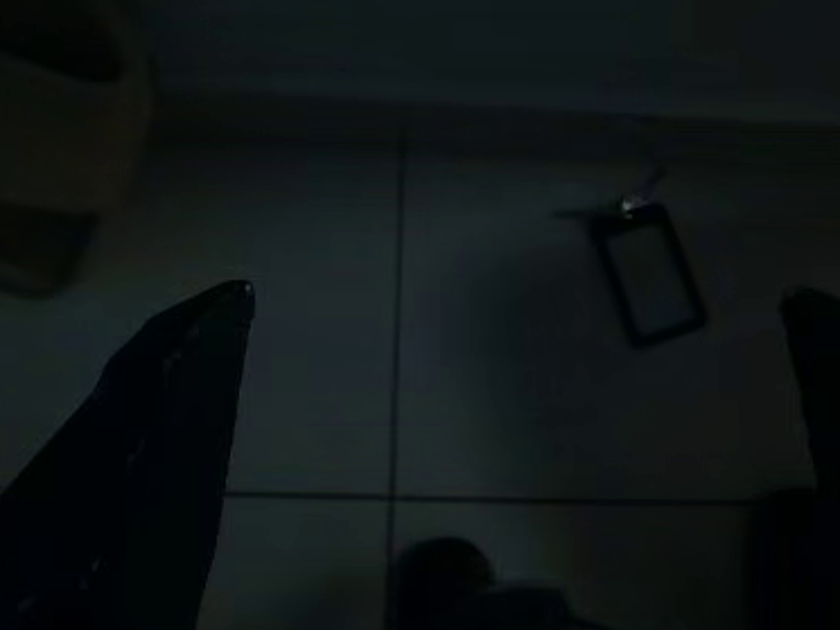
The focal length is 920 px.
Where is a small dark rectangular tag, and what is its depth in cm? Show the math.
Location: (653, 274)
Opposite edges: (621, 204), (672, 337)
Size in the image = √((672 − 621)² + (337 − 204)²) = 142 px
True size ≈ 11.0 cm
Depth = focal length × true size / size in the image = 920 × 11.0 / 142 = 71.3 cm
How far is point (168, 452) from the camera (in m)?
0.080
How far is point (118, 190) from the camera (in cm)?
55.8
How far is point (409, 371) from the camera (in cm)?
67.2
